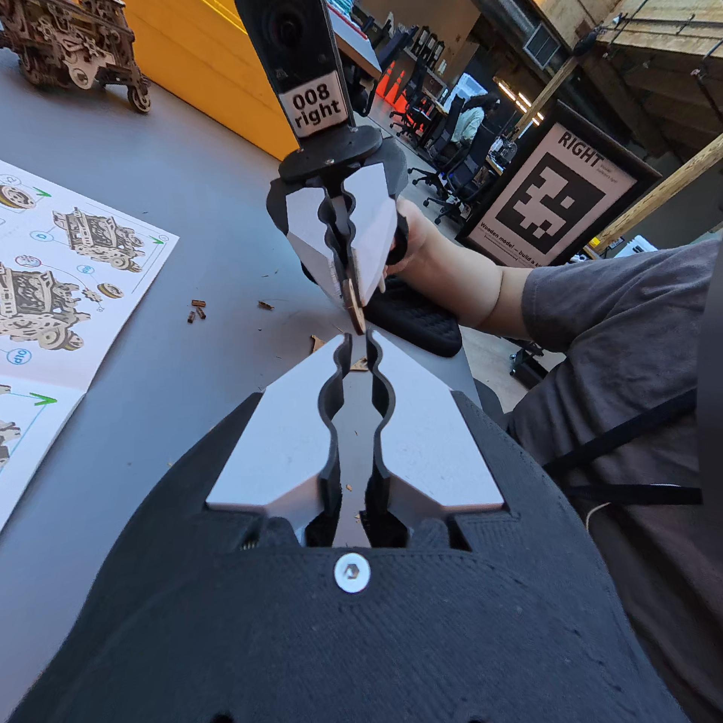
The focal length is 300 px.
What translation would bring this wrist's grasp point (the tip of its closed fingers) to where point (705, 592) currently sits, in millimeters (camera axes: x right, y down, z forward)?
(242, 177, 61)

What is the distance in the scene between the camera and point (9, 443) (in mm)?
124

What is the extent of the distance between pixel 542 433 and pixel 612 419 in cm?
7.5

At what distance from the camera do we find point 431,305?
396 mm

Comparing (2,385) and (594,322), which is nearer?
(2,385)

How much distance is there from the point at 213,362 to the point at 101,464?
0.264 feet

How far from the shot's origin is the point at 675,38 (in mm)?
4236

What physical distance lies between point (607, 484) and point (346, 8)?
6739mm

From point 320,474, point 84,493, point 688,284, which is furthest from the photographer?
point 688,284

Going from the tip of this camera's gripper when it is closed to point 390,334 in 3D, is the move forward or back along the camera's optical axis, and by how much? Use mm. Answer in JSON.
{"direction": "forward", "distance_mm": 185}

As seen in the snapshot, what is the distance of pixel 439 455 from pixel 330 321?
23.2 cm

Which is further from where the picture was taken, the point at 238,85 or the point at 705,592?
the point at 238,85

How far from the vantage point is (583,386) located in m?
0.33

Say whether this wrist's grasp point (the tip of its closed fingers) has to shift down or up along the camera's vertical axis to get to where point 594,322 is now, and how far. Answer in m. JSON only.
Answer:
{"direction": "up", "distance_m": 0.031}

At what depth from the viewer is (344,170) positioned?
0.632 ft

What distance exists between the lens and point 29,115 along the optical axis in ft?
0.77

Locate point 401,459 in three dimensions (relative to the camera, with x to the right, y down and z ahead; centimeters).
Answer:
(1.0, 2.4, 7.4)

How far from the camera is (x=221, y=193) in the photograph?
1.031 feet

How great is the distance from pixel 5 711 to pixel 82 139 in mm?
354

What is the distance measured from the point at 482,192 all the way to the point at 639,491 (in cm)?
392.5

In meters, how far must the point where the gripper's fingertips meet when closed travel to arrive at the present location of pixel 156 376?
0.12

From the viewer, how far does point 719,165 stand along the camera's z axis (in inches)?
192.36

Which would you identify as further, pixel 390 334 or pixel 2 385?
pixel 390 334

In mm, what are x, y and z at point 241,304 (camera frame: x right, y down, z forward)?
(-97, -46, 243)

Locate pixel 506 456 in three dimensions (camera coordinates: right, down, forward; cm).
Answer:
(3.6, 2.3, 7.4)

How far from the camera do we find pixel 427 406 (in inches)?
3.54

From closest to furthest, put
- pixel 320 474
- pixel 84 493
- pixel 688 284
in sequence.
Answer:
pixel 320 474, pixel 84 493, pixel 688 284
